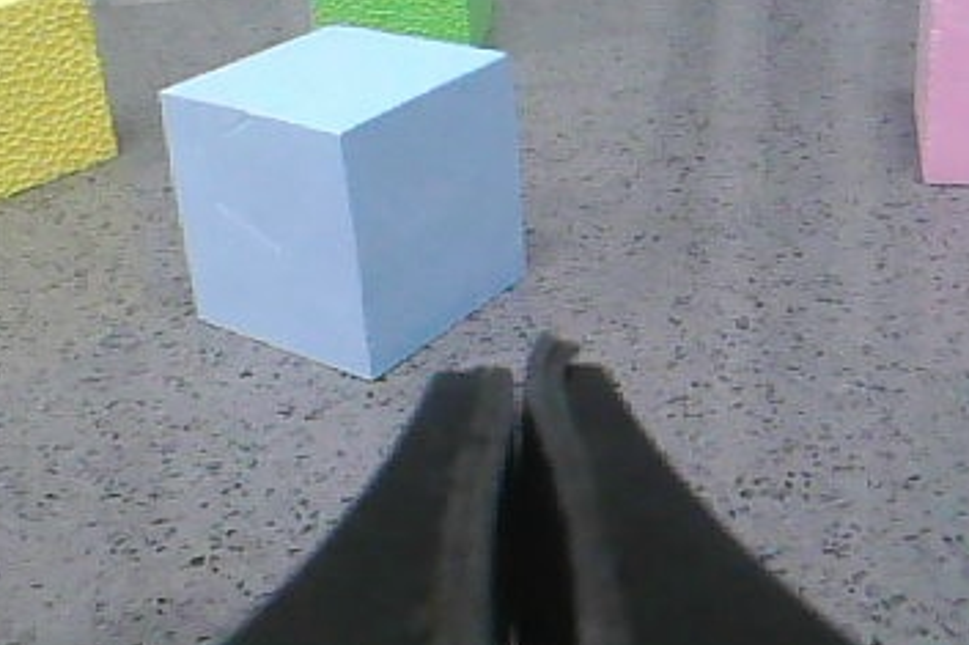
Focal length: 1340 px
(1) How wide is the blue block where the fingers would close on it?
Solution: 8.1 centimeters
